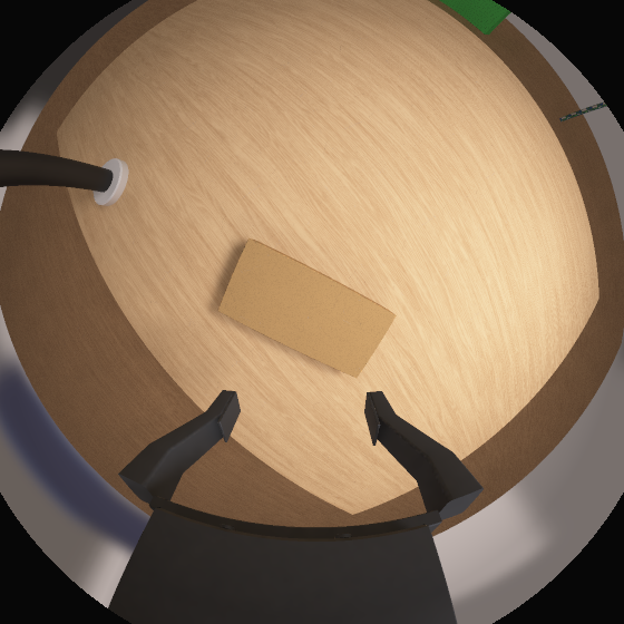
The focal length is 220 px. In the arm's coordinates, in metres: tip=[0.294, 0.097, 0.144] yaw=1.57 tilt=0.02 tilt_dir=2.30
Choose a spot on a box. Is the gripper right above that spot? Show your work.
Box: at (304, 309)
Going straight down, the gripper lands at: (307, 323)
Error right in the image ≈ -0.002 m
Error up in the image ≈ 0.017 m
Image right, in the arm's axes = (cos(yaw), sin(yaw)) = (cos(1.57), sin(1.57)) = (0.001, 1.000)
Image up, in the arm's axes = (-sin(yaw), cos(yaw)) = (-1.000, 0.001)
Move = error right · image right + error up · image up = -0.002 · (0.001, 1.000) + 0.017 · (-1.000, 0.001) = (-0.017, -0.002) m
New position = tip + move = (0.294, 0.097) + (-0.017, -0.002) = (0.277, 0.095) m
Length of the move = √((-0.017)² + (-0.002)²) = 0.017 m
Lined up (within 0.02 m)? 0.017 < 0.02, so yes
